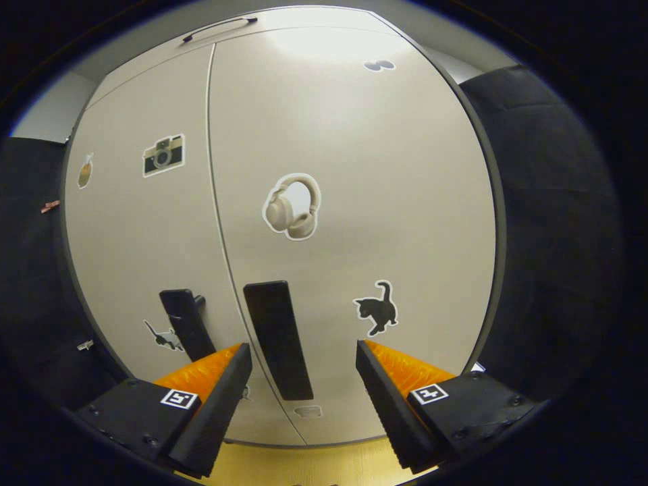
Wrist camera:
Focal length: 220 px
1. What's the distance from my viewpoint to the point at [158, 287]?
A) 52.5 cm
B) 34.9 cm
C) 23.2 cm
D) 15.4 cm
D)
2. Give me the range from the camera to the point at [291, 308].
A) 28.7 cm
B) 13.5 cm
B)
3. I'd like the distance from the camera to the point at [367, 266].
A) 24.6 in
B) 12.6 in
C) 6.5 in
C)
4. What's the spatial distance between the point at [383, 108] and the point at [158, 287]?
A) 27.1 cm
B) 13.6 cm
A)
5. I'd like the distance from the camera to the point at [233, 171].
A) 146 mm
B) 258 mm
A)
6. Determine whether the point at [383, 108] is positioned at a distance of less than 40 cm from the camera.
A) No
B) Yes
B)
